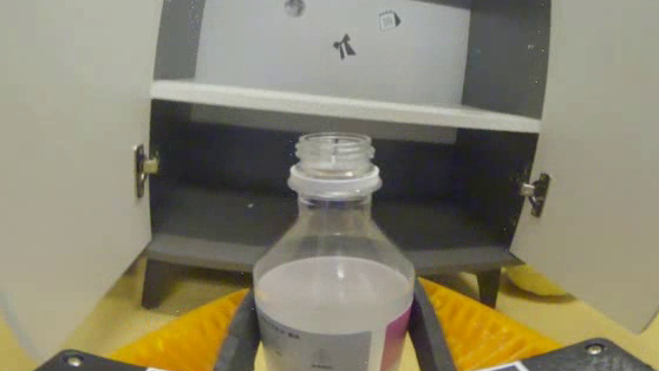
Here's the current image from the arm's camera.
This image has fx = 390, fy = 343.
Along the camera's viewing axis, pixel (74, 314) is 23.2 cm out.
Along the camera's viewing axis, pixel (530, 290) is 53.6 cm out.
Along the camera's viewing axis, pixel (620, 121) is 29.5 cm out.
Along the camera's viewing axis, pixel (611, 254) is 30.1 cm out.
Along the camera's viewing axis, pixel (520, 2) is 45.4 cm out.
Along the camera's viewing axis, pixel (456, 149) is 64.2 cm out.
The actual distance between pixel (530, 290) and pixel (520, 2) is close to 51.3 cm.
